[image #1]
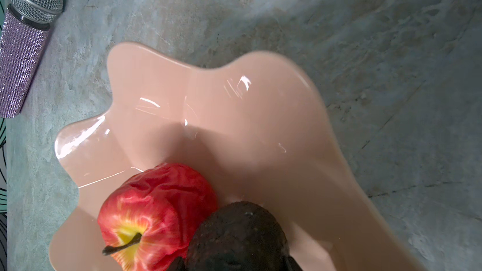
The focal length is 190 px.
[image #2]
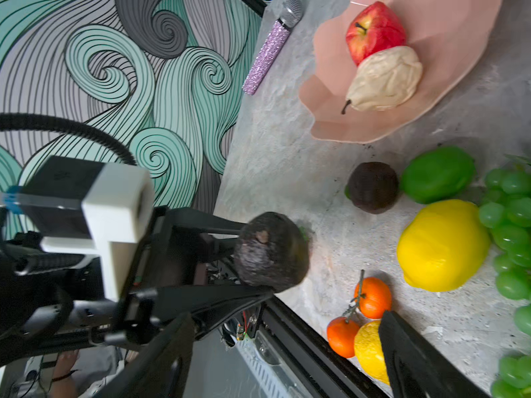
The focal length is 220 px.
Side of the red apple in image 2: right.
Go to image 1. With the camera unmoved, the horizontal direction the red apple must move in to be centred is right.
